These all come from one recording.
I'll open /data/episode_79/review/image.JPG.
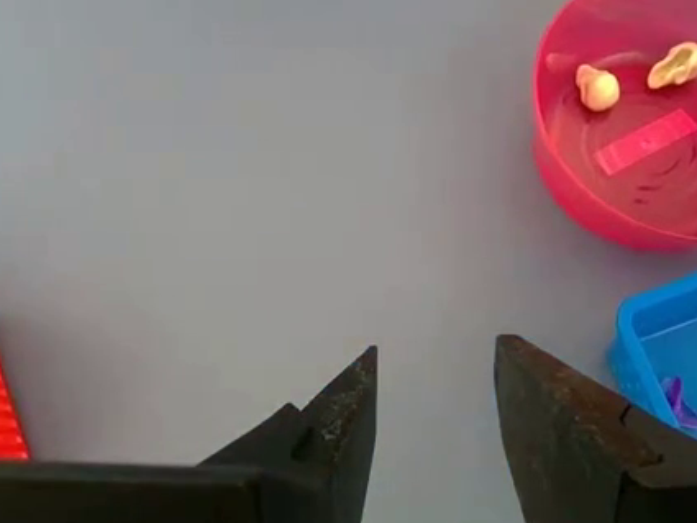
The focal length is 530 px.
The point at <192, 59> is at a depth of 26.9 centimeters.
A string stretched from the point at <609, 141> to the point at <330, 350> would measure 15.4 centimeters.
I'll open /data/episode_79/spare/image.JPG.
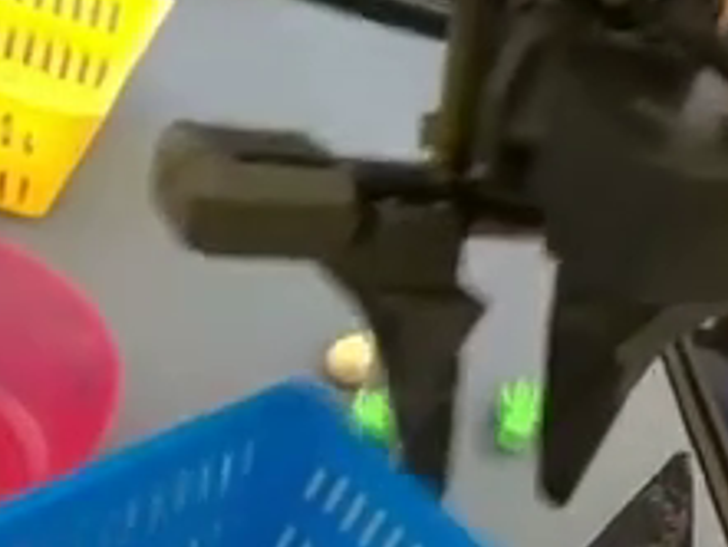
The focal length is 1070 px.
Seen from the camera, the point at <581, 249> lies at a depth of 23.2 centimeters.
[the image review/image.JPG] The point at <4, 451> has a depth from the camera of 20.4 centimeters.
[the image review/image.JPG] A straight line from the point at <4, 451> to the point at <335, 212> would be 16.0 centimeters long.
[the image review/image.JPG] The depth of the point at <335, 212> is 23.9 centimeters.
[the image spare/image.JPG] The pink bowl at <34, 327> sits 33.8 centimeters from the camera.
